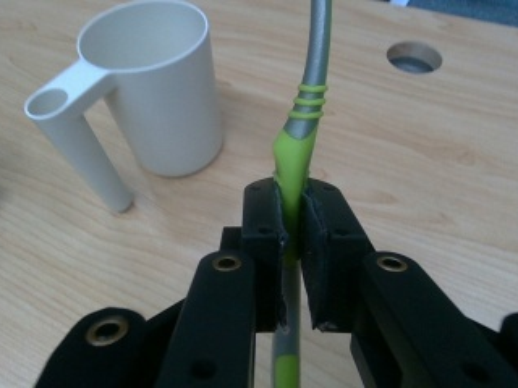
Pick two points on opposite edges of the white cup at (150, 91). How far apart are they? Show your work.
True size ≈ 10.4 cm
Edges: (72, 163), (209, 38)
Size in pixels = √((209 − 72)² + (163 − 38)²) = 185 px
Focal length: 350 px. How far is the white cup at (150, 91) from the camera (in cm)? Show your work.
Depth = focal length × true size / size in pixels = 350 × 10.4 / 185 = 19.7 cm
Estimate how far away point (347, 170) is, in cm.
25.9
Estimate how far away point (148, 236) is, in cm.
23.8
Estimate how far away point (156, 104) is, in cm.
19.9
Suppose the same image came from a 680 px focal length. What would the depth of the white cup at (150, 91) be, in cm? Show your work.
Depth = focal length × true size / size in pixels = 680 × 10.4 / 185 = 38.2 cm
